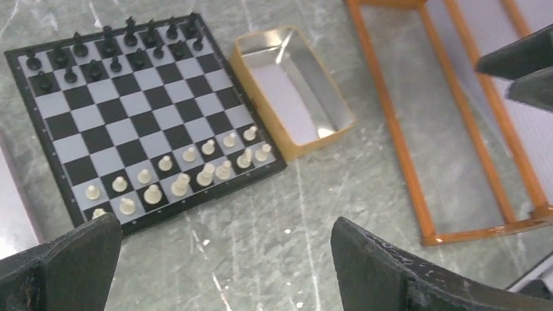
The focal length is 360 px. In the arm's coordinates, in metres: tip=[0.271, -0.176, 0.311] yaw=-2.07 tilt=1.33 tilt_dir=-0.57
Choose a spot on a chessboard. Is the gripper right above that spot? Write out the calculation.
Chessboard: at (157, 143)
Spot straight below the gripper: (159, 300)
Gap right in the image ≈ -0.024 m
Gap up in the image ≈ 0.191 m
Image right, in the arm's axes = (cos(yaw), sin(yaw)) = (cos(-2.07), sin(-2.07)) = (-0.479, -0.878)
Image up, in the arm's axes = (-sin(yaw), cos(yaw)) = (0.878, -0.479)
Move = gap right * image right + gap up * image up = -0.024 * (-0.479, -0.878) + 0.191 * (0.878, -0.479) = (0.179, -0.070) m
Target = tip + move = (0.271, -0.176) + (0.179, -0.070) = (0.450, -0.246) m
Distance to move = sqrt(0.179^2 + (-0.070)^2) = 0.192 m
Lined up (within 0.02 m)? 0.192 >= 0.02, so no
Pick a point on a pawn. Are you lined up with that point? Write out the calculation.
Pawn: at (71, 78)
Spot straight below the gripper: (159, 300)
Gap right in the image ≈ -0.143 m
Gap up in the image ≈ 0.264 m
Image right, in the arm's axes = (cos(yaw), sin(yaw)) = (cos(-2.07), sin(-2.07)) = (-0.479, -0.878)
Image up, in the arm's axes = (-sin(yaw), cos(yaw)) = (0.878, -0.479)
Move = gap right * image right + gap up * image up = -0.143 * (-0.479, -0.878) + 0.264 * (0.878, -0.479) = (0.300, -0.001) m
Target = tip + move = (0.271, -0.176) + (0.300, -0.001) = (0.571, -0.177) m
Distance to move = sqrt(0.300^2 + (-0.001)^2) = 0.300 m
Lined up (within 0.02 m)? 0.300 >= 0.02, so no
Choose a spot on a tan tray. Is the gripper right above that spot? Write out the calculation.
Tan tray: at (307, 117)
Spot straight below the gripper: (159, 300)
Gap right in the image ≈ 0.197 m
Gap up in the image ≈ 0.282 m
Image right, in the arm's axes = (cos(yaw), sin(yaw)) = (cos(-2.07), sin(-2.07)) = (-0.479, -0.878)
Image up, in the arm's axes = (-sin(yaw), cos(yaw)) = (0.878, -0.479)
Move = gap right * image right + gap up * image up = 0.197 * (-0.479, -0.878) + 0.282 * (0.878, -0.479) = (0.153, -0.308) m
Target = tip + move = (0.271, -0.176) + (0.153, -0.308) = (0.424, -0.484) m
Distance to move = sqrt(0.153^2 + (-0.308)^2) = 0.344 m
Lined up (within 0.02 m)? 0.344 >= 0.02, so no
